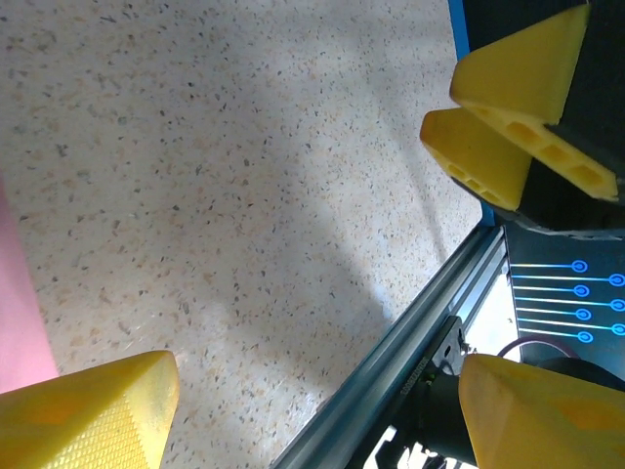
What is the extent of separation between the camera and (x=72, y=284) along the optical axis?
5.25 inches

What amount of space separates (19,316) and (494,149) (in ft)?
0.679

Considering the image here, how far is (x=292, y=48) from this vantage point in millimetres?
222

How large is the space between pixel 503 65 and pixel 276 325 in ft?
0.515

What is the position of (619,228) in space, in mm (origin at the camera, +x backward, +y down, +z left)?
(-143, -2, -117)

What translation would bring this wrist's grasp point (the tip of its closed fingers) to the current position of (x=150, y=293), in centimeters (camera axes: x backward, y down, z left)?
(-6.2, -1.0, 6.7)

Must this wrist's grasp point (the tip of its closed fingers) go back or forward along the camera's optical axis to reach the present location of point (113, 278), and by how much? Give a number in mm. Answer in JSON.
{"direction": "forward", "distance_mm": 51}

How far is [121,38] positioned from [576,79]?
0.159 metres

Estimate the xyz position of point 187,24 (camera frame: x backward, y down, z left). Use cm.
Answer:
(-17.0, -9.4, 5.7)

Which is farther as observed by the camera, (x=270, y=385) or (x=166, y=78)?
(x=270, y=385)

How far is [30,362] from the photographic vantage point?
0.405 ft

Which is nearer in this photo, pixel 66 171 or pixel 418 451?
pixel 66 171

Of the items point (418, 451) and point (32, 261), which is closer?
point (32, 261)

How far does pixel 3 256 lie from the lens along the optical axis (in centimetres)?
11.9

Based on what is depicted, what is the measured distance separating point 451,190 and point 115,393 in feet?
1.263

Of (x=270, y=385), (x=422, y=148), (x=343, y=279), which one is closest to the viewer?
(x=270, y=385)

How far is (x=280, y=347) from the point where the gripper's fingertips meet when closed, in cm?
12.0

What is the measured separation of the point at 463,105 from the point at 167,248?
0.128m

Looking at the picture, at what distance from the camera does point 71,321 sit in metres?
0.133

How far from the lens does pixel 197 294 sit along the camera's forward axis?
17.1 centimetres

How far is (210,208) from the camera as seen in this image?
0.177 metres

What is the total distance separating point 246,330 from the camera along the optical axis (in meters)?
0.191

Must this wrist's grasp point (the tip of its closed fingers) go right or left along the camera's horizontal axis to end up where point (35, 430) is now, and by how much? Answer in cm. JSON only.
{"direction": "left", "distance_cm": 4.6}

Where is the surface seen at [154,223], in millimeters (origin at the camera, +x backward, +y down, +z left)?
(-157, -4, 65)

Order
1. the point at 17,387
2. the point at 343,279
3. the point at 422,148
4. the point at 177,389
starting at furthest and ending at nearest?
the point at 422,148 > the point at 343,279 > the point at 17,387 > the point at 177,389

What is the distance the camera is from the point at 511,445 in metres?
0.071

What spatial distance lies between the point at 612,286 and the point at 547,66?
0.503m
